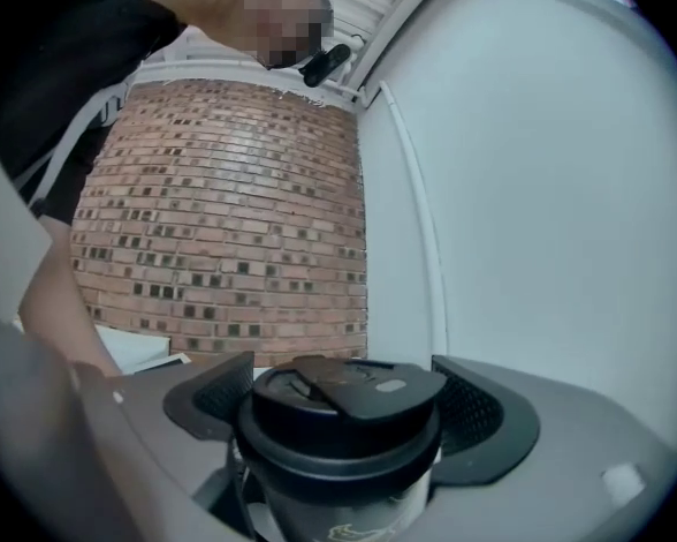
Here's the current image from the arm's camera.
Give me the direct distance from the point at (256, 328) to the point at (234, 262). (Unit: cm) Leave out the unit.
27.2
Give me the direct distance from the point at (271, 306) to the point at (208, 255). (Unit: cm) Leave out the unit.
32.1
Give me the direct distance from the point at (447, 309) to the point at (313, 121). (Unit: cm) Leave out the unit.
129.8
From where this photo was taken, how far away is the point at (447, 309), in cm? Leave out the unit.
46.1
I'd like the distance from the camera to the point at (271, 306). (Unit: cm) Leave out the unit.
66.0
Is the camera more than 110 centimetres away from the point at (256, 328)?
no
